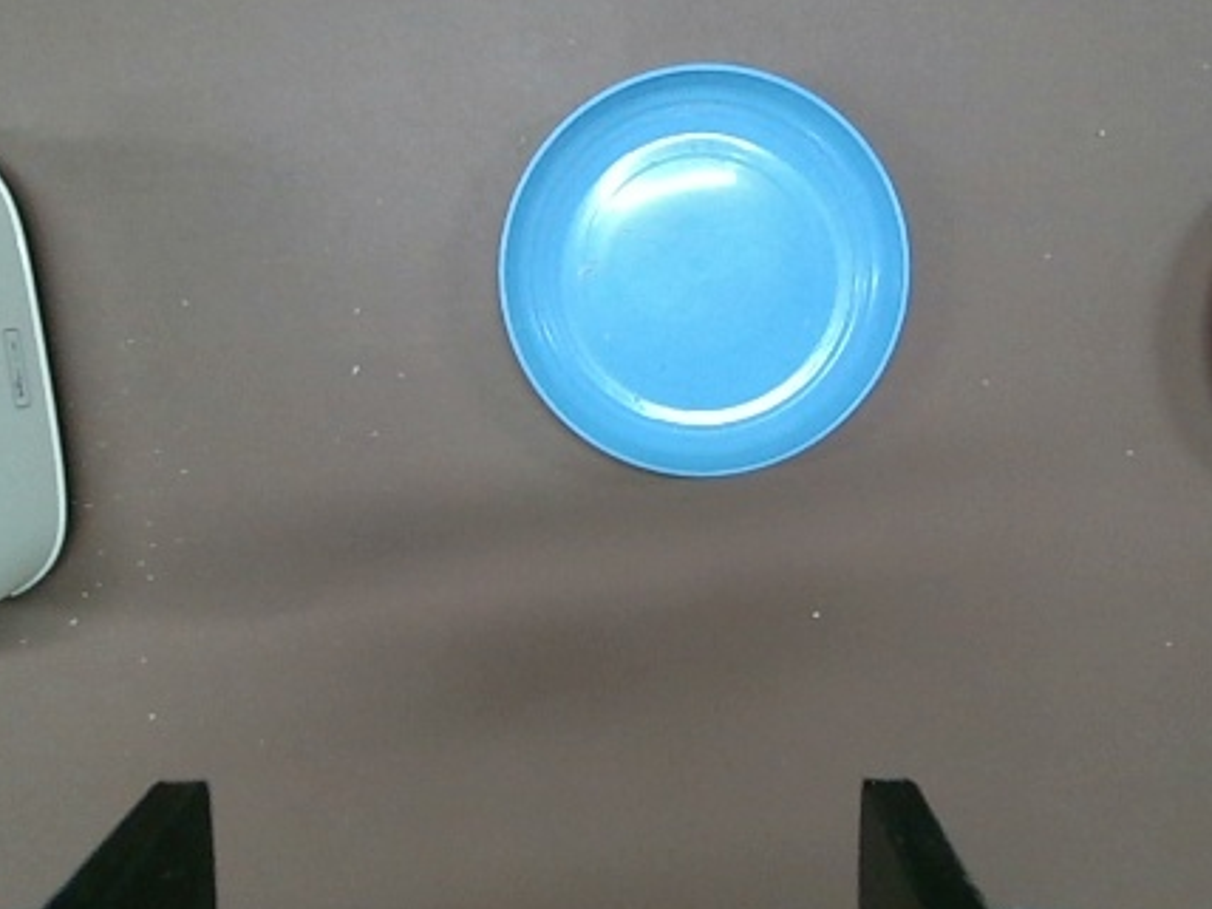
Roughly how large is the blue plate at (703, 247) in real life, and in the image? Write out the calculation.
Actual span ≈ 19.7 cm
Opposite edges: (703, 66), (703, 474)
Span in the image = 474 − 66 = 408 px
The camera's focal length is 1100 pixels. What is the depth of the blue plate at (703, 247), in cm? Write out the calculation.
Depth = focal length × actual span / span in the image = 1100 × 19.7 / 408 = 53.1 cm
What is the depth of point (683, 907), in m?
0.595
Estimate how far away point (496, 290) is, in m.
0.551
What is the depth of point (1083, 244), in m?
0.554
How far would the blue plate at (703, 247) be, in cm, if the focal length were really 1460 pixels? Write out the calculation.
Depth = focal length × actual span / span in the image = 1460 × 19.7 / 408 = 70.5 cm
